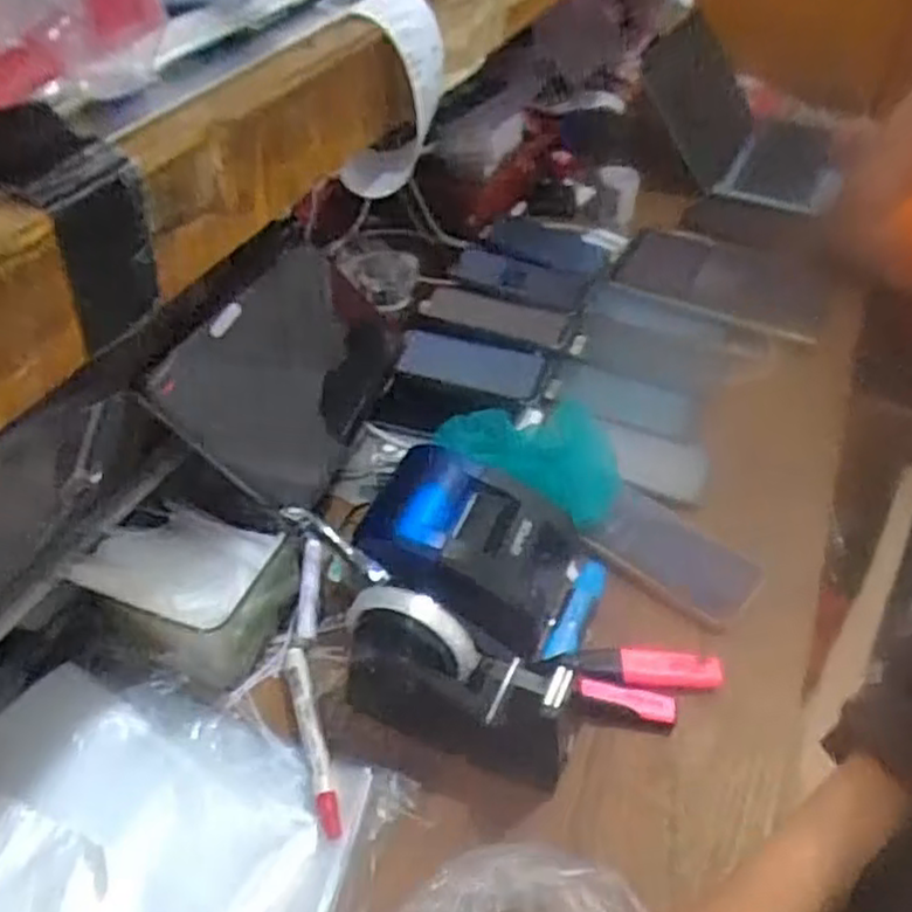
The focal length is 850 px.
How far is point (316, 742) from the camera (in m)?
0.575
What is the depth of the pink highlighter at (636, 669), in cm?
62.9
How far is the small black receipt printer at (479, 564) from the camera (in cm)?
65.9
